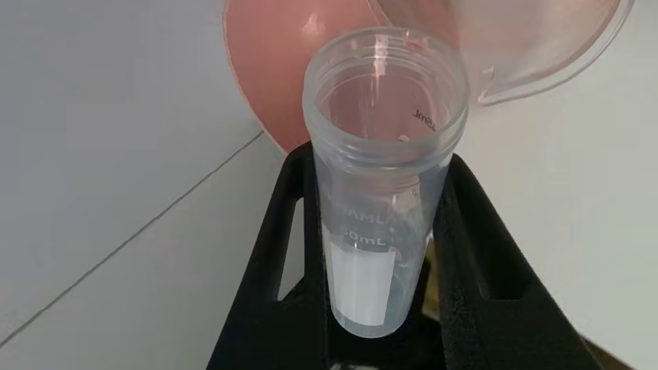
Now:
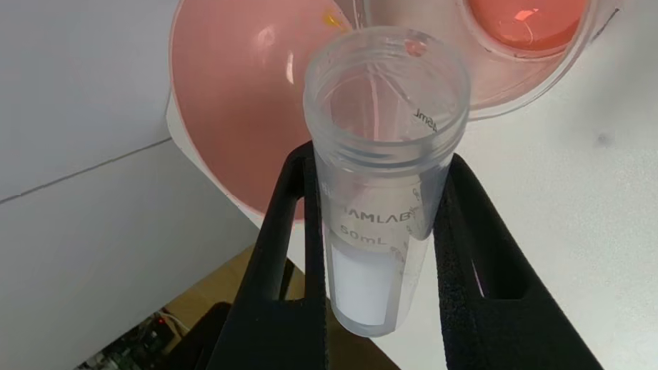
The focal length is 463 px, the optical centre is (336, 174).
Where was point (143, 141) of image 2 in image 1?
[244, 138]
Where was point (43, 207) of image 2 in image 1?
[180, 219]
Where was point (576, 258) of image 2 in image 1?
out of view
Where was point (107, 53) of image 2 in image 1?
[184, 76]
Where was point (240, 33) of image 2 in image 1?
[290, 25]
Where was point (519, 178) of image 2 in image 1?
[625, 102]
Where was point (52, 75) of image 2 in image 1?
[146, 113]
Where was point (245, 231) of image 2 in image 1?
hidden
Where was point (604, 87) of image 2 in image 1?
out of view
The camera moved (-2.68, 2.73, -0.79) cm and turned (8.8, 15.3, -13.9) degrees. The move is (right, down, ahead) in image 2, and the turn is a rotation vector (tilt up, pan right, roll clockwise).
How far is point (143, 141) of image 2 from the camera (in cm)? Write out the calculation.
In image 1: (244, 138)
Lens distortion: small
With the camera's turn undone = (244, 138) rotated by (-8.8, -15.3, 13.9) degrees = (110, 170)
Parallax in x = 110 - 143 = -33 px
Pixels from centre = 110 - 336 = -226 px
Depth = (focal length * move right - pixels from centre * move ahead) / parallax = (463 * (-2.68) - (-226) * (-0.79)) / (-33) = (-1240.84 - 178.54) / (-33) = -1419.38 / (-33) = 43.0 cm
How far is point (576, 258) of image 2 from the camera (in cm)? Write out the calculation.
In image 1: out of view, so can't triangulate
Estimated depth ≈ 26.5 cm
